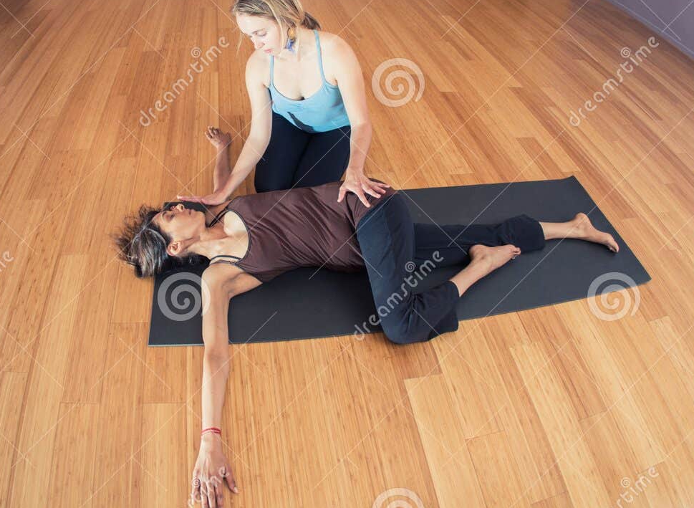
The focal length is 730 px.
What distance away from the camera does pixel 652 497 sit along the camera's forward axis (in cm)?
210

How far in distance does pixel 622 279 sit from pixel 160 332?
5.48 ft

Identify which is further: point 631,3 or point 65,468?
point 631,3

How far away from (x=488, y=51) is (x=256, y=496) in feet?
11.3

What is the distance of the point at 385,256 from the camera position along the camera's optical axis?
7.81 feet

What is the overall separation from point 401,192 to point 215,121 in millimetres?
1152

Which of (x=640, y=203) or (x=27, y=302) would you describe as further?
(x=640, y=203)

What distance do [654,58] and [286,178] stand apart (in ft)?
8.81

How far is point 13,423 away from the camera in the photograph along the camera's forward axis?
2186 millimetres

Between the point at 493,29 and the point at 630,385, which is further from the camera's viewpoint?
the point at 493,29

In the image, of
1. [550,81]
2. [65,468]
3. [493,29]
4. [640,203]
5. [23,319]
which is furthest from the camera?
[493,29]

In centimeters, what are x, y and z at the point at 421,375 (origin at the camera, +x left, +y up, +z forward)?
(-23, -39, 239)

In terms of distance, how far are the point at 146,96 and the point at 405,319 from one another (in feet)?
7.75

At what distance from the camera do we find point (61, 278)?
271cm

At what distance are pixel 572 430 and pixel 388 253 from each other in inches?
29.6

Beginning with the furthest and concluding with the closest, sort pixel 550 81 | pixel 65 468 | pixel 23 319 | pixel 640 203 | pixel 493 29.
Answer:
pixel 493 29, pixel 550 81, pixel 640 203, pixel 23 319, pixel 65 468

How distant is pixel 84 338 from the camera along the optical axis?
97.3 inches

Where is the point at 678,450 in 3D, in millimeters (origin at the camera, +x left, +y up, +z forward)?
(-943, -557, 2213)

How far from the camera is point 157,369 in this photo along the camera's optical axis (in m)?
2.38

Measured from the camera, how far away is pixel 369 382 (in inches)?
92.8

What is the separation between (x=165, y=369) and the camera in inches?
93.5

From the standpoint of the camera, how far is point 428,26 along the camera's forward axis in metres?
5.06

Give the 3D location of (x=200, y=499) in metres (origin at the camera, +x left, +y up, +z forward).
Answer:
(0.40, -0.67, 2.01)
